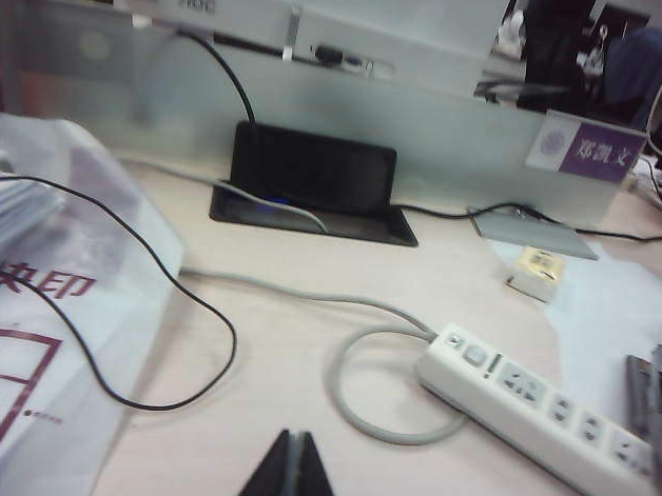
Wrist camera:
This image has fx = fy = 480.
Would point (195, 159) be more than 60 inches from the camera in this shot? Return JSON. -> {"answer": false}
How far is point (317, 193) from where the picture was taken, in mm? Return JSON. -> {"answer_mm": 661}
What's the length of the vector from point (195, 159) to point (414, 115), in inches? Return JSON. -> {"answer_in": 12.4}
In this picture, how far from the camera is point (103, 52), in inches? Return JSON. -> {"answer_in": 23.2}
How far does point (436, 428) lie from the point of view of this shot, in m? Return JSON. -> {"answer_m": 0.369}
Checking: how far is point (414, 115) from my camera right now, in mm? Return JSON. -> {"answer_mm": 676}
